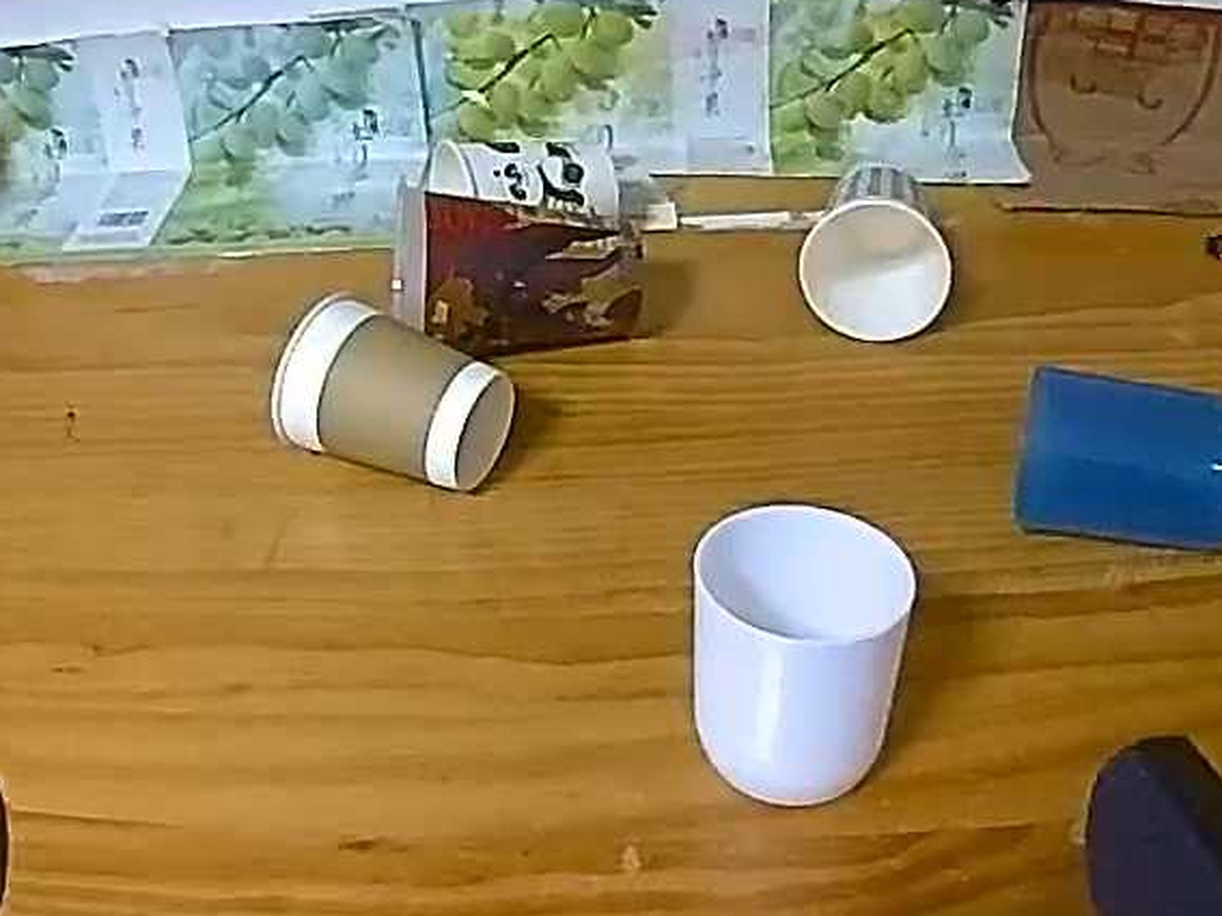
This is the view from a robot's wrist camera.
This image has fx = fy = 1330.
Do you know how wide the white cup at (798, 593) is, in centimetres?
About 6.1 cm

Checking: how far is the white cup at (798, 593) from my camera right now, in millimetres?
About 412 mm

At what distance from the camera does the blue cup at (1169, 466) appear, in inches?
About 18.5 in

